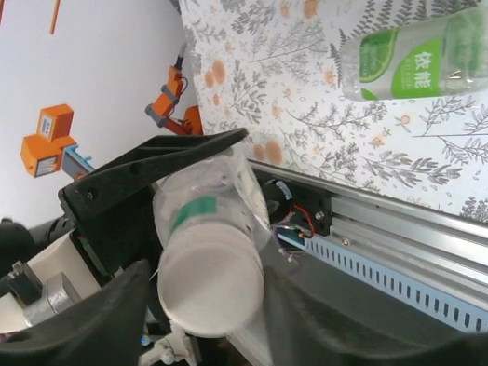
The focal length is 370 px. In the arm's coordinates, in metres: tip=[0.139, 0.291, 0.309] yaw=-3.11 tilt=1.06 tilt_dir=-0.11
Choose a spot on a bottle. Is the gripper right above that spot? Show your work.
Bottle: pixel (451, 55)
Spot straight below the gripper: (205, 269)
Offset right in the picture ≈ -0.070 m (measured parallel to the ground, though from here the point appears right of the landing spot)
Offset up in the picture ≈ 0.026 m
Picture right, in the arm's axes = (cos(yaw), sin(yaw)) = (cos(-3.11), sin(-3.11)) = (-1.000, -0.032)
Picture up, in the arm's axes = (-sin(yaw), cos(yaw)) = (0.032, -1.000)
Move = offset right × picture right + offset up × picture up = -0.070 × (-1.000, -0.032) + 0.026 × (0.032, -1.000) = (0.071, -0.024) m
New position = tip + move = (0.139, 0.291) + (0.071, -0.024) = (0.210, 0.267) m
Length of the move = √(0.071² + (-0.024)²) = 0.075 m
Lined up (within 0.02 m)? 0.075 ≥ 0.02, so no
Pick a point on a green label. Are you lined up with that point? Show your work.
Green label: pixel (204, 205)
Spot straight below the gripper: (205, 269)
Offset right in the picture ≈ -0.030 m
Offset up in the picture ≈ 0.006 m
Picture right, in the arm's axes = (cos(yaw), sin(yaw)) = (cos(-3.11), sin(-3.11)) = (-1.000, -0.032)
Picture up, in the arm's axes = (-sin(yaw), cos(yaw)) = (0.032, -1.000)
Move = offset right × picture right + offset up × picture up = -0.030 × (-1.000, -0.032) + 0.006 × (0.032, -1.000) = (0.030, -0.005) m
New position = tip + move = (0.139, 0.291) + (0.030, -0.005) = (0.169, 0.286) m
Length of the move = √(0.030² + (-0.005)²) = 0.030 m
Lined up (within 0.02 m)? 0.030 ≥ 0.02, so no
